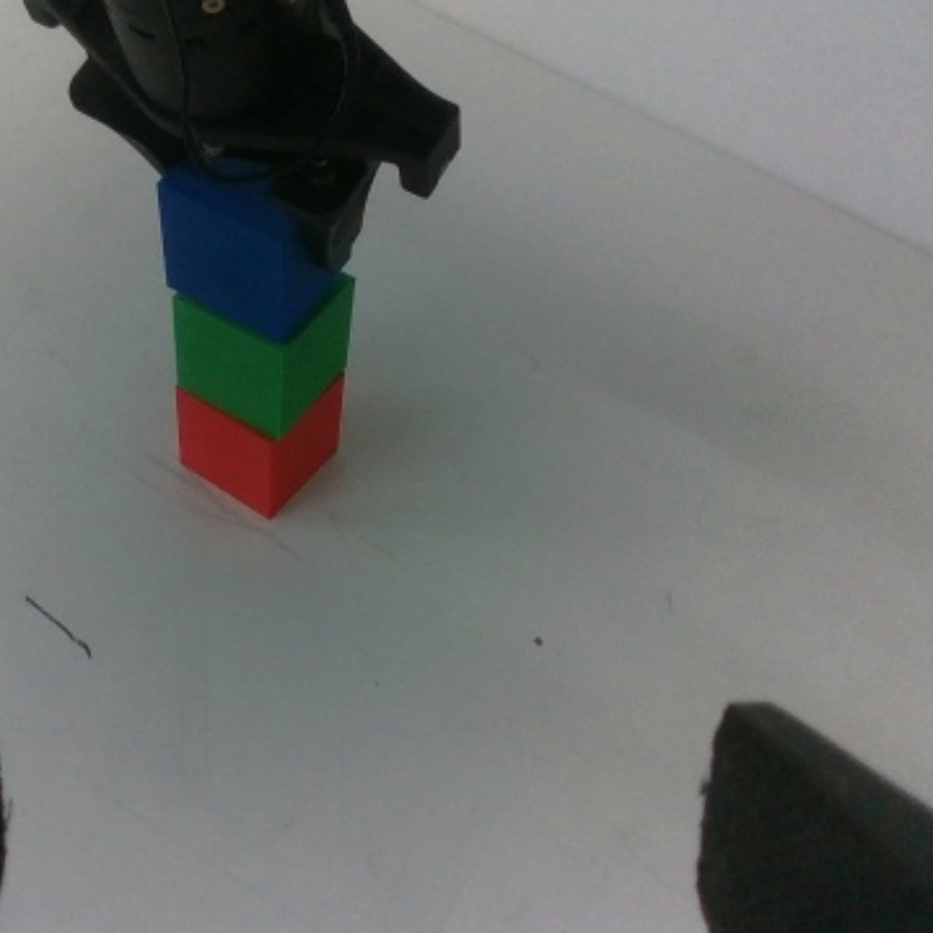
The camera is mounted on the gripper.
At what distance from the camera does the blue cube located at <239, 268> appear? Tell me briefly. -> The z-distance from the camera to the blue cube located at <239, 268> is 38.9 centimeters.
Measure the width of the blue cube located at <239, 268> from the image. Tell me briefly. -> The real-world width of the blue cube located at <239, 268> is close to 6.6 centimeters.
How far away from the viewer does the green cube located at <257, 377> sit? Tell me briefly. -> The depth of the green cube located at <257, 377> is 43.1 centimeters.
